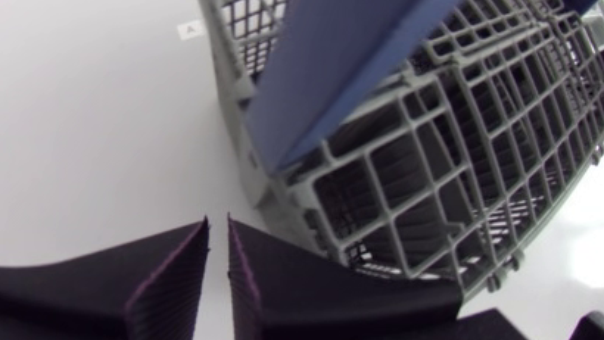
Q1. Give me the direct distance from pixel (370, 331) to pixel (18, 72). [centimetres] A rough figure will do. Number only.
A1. 29

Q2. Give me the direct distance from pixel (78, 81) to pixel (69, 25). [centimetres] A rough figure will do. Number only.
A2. 6

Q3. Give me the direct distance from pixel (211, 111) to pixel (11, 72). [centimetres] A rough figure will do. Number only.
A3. 18

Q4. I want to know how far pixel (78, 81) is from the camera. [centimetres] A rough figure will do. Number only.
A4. 20

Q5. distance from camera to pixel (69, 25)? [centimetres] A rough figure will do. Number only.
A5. 20

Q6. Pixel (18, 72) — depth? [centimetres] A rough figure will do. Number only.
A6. 19

